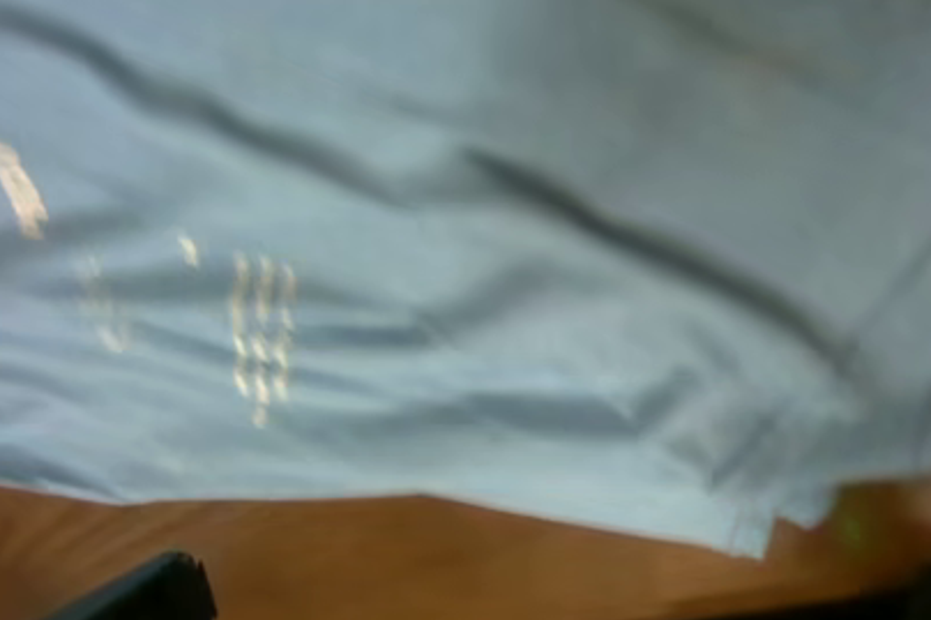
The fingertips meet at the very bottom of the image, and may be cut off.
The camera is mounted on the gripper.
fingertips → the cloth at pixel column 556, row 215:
0.154 metres
